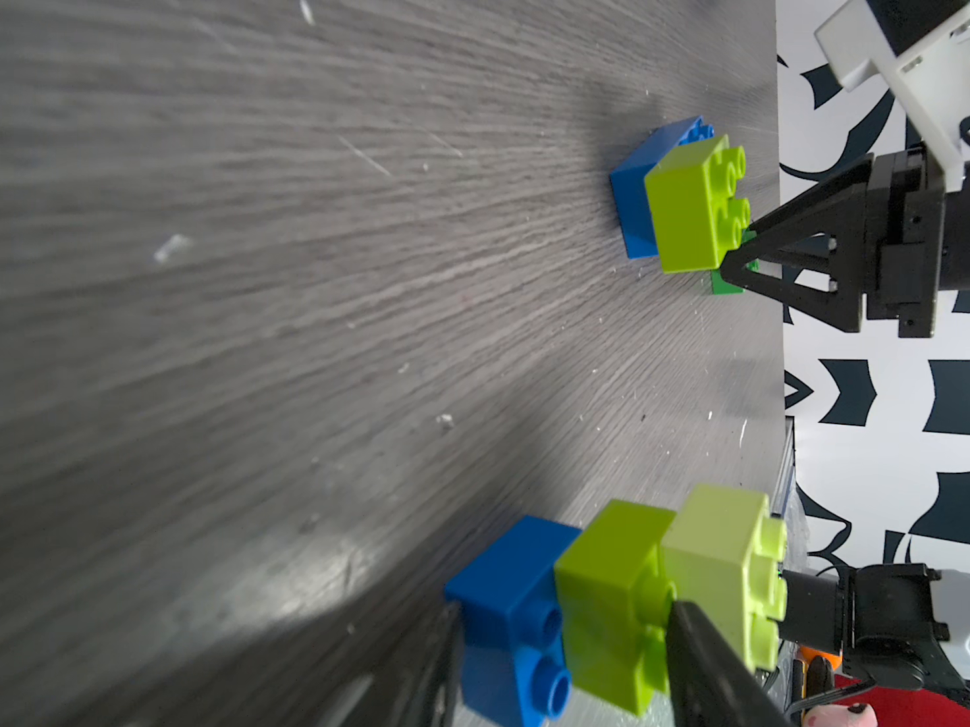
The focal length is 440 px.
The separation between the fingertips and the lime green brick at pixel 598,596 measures 0.7 inches.
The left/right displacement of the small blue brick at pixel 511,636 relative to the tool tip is 0.3 inches to the left.
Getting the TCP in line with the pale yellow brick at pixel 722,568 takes 1.4 inches to the right and 0.7 inches up.
